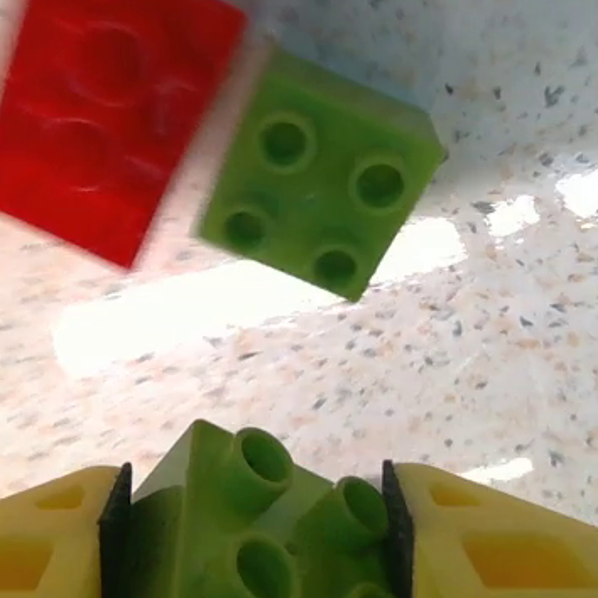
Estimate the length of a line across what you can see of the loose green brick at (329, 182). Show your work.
Actual size ≈ 3.0 cm
Opposite edges: (234, 141), (408, 216)
Apparent size = sqrt((408 - 234)^2 + (216 - 141)^2) = 189 px
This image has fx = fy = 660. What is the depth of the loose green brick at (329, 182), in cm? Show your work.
Depth = focal length * actual size / apparent size = 660 * 3.0 / 189 = 10.5 cm
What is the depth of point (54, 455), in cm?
17.2
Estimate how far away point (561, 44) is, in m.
0.11
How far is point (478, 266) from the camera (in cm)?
13.1
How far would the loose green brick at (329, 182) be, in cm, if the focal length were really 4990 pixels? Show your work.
Depth = focal length * actual size / apparent size = 4990 * 3.0 / 189 = 79.2 cm
